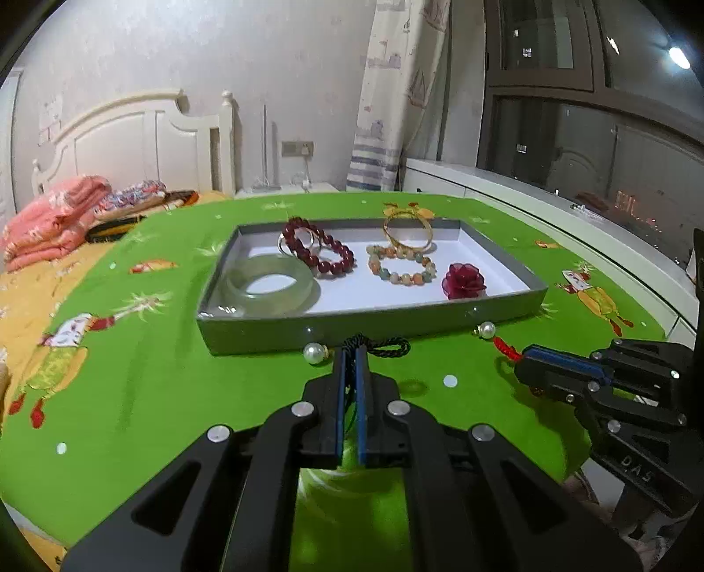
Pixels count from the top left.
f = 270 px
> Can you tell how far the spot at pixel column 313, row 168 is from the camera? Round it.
~141 cm
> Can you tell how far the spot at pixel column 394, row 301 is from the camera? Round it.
~23 cm
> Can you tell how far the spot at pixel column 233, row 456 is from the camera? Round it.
~6 cm
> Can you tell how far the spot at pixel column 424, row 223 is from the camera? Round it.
~33 cm
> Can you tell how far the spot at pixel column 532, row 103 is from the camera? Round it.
~73 cm
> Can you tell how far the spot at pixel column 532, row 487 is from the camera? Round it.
~4 cm
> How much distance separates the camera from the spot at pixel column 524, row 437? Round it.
~12 cm
